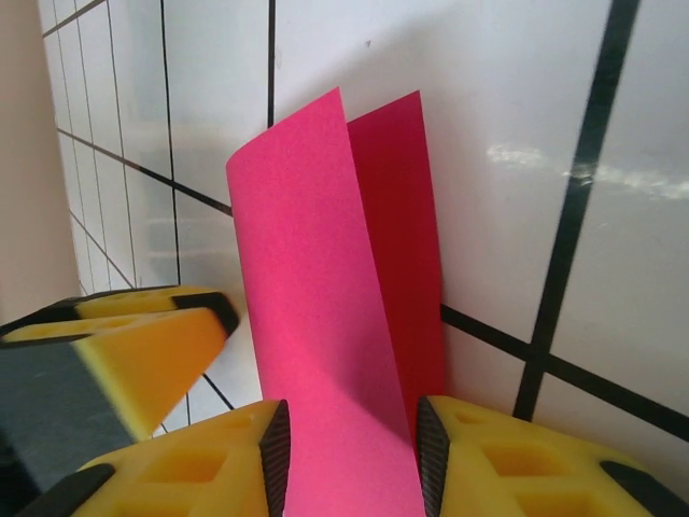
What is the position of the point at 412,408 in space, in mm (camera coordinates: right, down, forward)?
(15, 32, 94)

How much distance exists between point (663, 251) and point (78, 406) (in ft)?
0.466

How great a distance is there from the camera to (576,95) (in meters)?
0.068

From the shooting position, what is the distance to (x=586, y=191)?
69mm

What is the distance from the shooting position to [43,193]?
54.9 centimetres

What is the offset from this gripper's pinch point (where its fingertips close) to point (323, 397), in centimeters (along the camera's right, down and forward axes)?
(-0.7, 0.1, 1.9)

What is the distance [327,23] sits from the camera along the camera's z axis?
111mm

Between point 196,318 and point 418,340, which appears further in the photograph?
point 196,318

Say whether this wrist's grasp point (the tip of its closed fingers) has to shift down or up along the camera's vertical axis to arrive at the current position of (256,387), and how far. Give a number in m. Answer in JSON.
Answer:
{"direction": "down", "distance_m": 0.019}

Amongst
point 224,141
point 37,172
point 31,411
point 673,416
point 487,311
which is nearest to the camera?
point 673,416

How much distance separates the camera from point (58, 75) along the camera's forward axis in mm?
445

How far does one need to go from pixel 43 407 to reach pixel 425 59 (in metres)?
0.136

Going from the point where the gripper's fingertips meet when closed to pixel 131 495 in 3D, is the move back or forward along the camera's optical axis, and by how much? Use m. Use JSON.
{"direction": "back", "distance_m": 0.036}

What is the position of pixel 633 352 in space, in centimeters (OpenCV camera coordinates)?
(4.7, 1.4, 6.8)

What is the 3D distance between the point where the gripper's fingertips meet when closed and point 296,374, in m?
0.031

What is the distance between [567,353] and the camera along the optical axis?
3.00 inches

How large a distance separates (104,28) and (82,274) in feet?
1.223

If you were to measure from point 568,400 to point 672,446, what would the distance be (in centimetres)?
1.6

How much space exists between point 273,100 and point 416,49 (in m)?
0.060

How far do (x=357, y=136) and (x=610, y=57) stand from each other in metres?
0.052

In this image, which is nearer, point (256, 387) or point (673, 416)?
point (673, 416)

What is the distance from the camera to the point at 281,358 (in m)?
0.125

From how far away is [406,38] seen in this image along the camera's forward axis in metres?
0.092

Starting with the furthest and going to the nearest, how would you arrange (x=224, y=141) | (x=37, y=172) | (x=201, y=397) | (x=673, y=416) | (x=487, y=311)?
(x=37, y=172)
(x=201, y=397)
(x=224, y=141)
(x=487, y=311)
(x=673, y=416)

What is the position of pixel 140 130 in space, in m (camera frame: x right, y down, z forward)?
(-0.121, -0.079, 0.251)

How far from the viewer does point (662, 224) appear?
2.44 inches

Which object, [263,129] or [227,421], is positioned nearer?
[227,421]
